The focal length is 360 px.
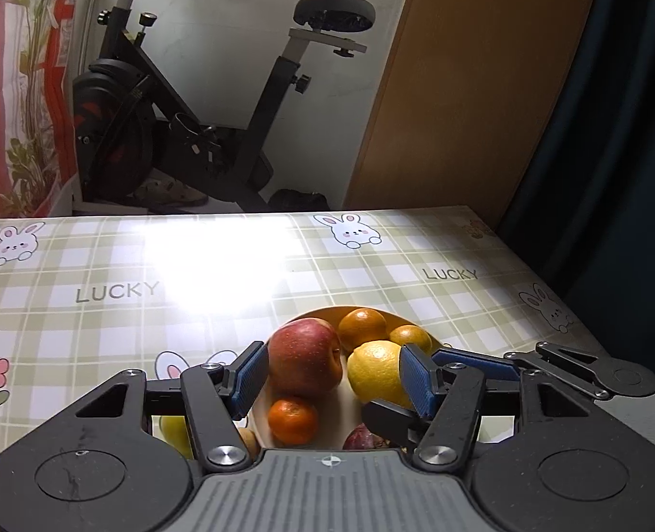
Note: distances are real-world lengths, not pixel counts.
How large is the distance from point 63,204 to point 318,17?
923 mm

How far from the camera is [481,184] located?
64.1cm

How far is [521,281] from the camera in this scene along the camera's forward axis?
0.502 meters

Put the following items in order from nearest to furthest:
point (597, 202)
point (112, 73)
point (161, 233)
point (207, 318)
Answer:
1. point (207, 318)
2. point (161, 233)
3. point (597, 202)
4. point (112, 73)

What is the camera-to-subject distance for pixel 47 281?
11.92 inches

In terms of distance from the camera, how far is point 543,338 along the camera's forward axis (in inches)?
16.12

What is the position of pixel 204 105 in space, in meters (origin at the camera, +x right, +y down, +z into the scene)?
(-0.456, -0.596, 1.188)

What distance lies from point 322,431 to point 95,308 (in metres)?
0.245

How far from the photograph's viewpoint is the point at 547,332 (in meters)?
0.421

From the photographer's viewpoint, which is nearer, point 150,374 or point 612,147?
point 150,374

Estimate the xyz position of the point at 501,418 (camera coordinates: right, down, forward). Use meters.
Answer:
(0.173, 0.153, 0.305)

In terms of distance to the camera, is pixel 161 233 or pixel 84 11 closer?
pixel 161 233

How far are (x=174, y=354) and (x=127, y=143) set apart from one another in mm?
991

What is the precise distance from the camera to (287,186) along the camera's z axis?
1.388 metres

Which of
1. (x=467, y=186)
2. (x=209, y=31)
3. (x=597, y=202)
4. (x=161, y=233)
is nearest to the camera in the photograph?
(x=161, y=233)

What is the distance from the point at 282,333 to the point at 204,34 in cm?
122.5

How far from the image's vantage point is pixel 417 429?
14.5 centimetres

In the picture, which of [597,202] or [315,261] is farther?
[597,202]

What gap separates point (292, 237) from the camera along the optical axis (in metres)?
0.461

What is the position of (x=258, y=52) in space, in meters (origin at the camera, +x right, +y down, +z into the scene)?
(-0.240, -0.740, 1.073)

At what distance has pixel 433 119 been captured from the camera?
580 mm

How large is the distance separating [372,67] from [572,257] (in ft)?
3.068

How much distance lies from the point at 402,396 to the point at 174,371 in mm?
188
